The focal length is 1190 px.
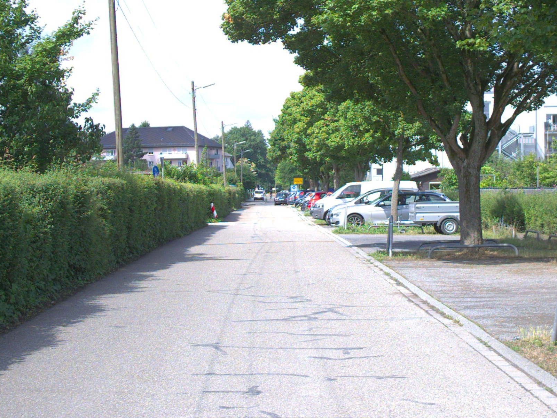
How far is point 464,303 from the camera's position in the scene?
15656 mm

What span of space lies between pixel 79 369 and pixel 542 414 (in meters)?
3.83

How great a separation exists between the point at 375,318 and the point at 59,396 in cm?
578

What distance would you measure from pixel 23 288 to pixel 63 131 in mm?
8984

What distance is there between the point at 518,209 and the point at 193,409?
1457 inches

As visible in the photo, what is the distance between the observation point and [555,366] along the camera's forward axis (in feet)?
33.1

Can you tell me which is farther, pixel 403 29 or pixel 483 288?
pixel 403 29

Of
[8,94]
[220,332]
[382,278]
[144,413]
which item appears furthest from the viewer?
[8,94]

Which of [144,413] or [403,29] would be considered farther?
[403,29]

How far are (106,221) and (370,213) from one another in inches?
959

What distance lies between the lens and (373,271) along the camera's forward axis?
21.3 m

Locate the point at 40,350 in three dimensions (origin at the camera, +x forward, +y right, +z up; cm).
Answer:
(1105, -221, -130)

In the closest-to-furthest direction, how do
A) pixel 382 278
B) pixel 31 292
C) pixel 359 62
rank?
pixel 31 292 → pixel 382 278 → pixel 359 62

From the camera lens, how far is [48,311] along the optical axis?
569 inches

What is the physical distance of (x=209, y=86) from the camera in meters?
65.8

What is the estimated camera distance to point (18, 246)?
528 inches

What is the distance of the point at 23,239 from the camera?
534 inches

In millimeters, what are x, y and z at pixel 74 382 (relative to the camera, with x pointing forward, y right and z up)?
(9294, -1592, -1345)

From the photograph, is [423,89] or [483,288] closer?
[483,288]

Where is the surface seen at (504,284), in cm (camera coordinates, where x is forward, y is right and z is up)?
(1841, 348, -116)

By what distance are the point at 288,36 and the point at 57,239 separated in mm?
13863

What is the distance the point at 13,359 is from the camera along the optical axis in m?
10.4

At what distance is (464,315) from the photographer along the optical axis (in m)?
14.0
